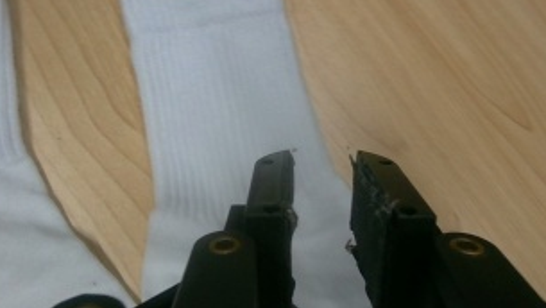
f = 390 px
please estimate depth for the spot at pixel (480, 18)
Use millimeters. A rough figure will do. Roughly 199 millimeters.
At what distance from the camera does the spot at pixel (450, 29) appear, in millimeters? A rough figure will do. Approximately 195 millimeters.
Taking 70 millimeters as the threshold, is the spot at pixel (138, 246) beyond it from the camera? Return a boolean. true
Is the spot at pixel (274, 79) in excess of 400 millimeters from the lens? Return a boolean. false
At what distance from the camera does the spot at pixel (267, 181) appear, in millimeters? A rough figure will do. It's roughly 89 millimeters from the lens.
